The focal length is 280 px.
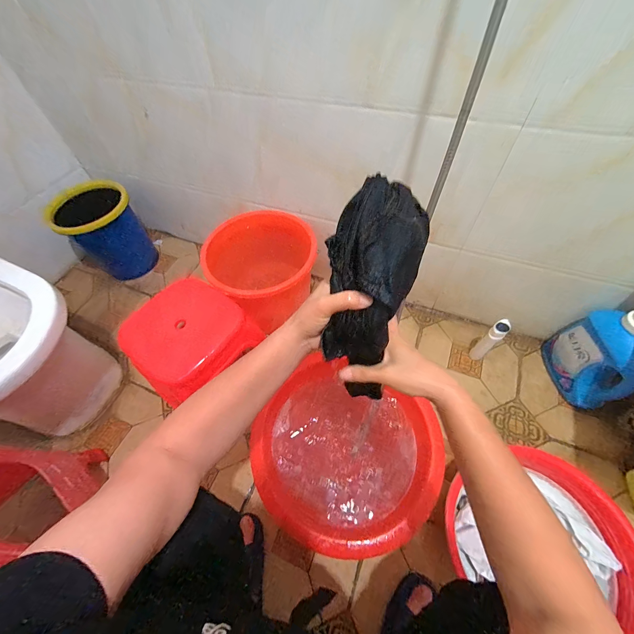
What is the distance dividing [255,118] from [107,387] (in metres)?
0.847

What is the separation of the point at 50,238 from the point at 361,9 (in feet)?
4.010

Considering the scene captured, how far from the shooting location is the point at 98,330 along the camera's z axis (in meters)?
1.050

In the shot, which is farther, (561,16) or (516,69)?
(516,69)

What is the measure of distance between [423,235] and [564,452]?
0.758 metres

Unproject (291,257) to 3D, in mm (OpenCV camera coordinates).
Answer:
(-75, -179, 844)

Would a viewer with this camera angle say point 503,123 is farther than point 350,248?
Yes

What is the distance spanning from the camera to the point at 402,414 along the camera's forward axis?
734mm

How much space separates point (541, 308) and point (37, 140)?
1632mm

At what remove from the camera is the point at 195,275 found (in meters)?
1.148

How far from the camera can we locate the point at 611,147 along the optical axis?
494 millimetres

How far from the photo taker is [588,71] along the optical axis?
429 mm

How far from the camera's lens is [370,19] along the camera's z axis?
0.470 m

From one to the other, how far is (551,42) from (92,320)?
4.533 ft

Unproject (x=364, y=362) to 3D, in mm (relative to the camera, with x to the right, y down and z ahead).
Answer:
(63, 61, 380)

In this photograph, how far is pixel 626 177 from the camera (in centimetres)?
51.6

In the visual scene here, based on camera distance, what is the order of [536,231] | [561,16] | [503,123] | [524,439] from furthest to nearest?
1. [524,439]
2. [536,231]
3. [503,123]
4. [561,16]

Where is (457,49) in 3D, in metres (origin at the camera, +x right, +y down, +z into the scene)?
(0.232, -0.442, 0.467)

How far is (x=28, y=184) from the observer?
3.062 ft

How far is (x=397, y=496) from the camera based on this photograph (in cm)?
64.1

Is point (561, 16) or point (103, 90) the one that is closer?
point (561, 16)

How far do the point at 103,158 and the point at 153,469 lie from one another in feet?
3.979

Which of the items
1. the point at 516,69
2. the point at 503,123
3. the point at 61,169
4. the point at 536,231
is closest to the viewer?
the point at 516,69
